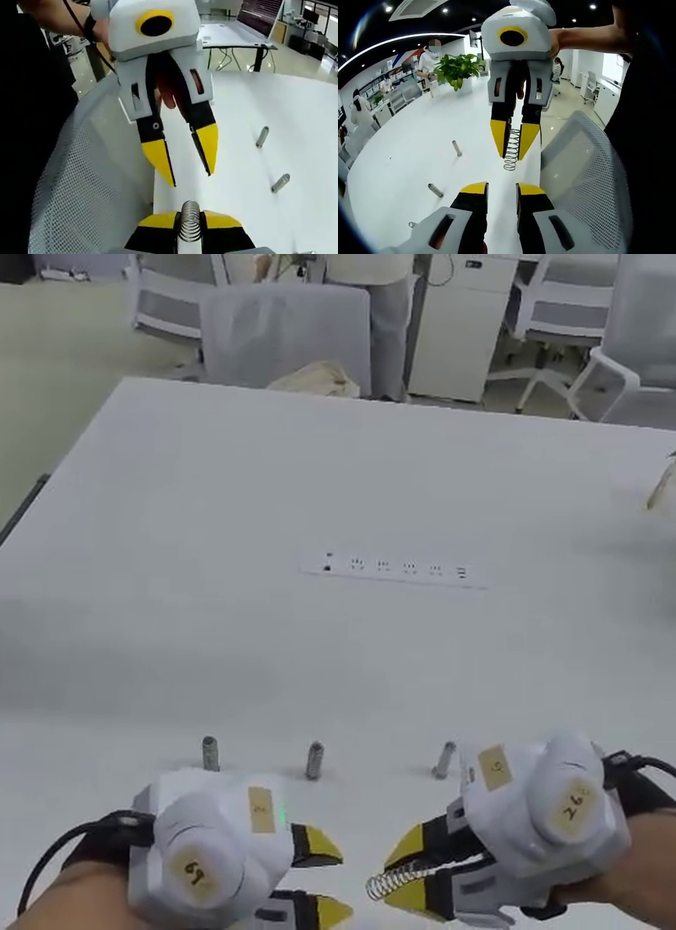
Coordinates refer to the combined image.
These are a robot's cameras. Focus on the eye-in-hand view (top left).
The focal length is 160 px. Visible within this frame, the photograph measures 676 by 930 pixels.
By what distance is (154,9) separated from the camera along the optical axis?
0.084 m

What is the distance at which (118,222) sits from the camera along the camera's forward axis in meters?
0.251

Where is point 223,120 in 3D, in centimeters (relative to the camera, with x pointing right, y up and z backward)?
(13.7, 1.8, -38.6)

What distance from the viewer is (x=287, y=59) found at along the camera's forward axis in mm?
2582

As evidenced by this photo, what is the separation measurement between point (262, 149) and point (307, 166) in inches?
4.93

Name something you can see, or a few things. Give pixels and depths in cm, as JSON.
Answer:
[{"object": "coil spring", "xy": [189, 221], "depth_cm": 10.6}]

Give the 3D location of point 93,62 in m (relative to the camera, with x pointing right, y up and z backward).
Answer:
(-1.104, 0.949, -2.012)

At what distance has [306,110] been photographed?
382 mm

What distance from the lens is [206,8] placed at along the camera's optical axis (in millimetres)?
4393

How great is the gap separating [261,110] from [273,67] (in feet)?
8.601

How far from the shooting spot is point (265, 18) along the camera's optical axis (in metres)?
0.395

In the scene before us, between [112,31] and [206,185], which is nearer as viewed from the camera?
[112,31]

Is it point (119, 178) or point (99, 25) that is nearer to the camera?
point (99, 25)

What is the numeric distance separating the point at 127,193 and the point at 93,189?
3.10 inches

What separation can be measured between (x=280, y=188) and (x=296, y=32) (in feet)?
16.560

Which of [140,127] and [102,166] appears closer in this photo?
[140,127]

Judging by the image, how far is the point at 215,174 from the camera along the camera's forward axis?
287 mm

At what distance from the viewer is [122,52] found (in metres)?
0.120
